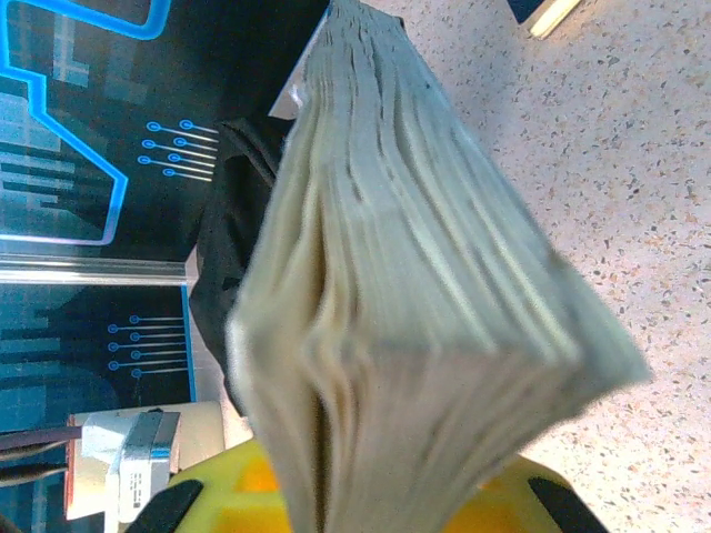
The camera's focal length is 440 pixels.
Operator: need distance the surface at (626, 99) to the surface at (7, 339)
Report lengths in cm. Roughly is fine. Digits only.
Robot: 94
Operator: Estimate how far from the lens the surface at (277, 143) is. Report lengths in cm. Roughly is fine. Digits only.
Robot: 36
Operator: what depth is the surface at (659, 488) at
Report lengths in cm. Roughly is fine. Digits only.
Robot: 20
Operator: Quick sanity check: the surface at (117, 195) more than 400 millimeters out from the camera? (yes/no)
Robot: Yes
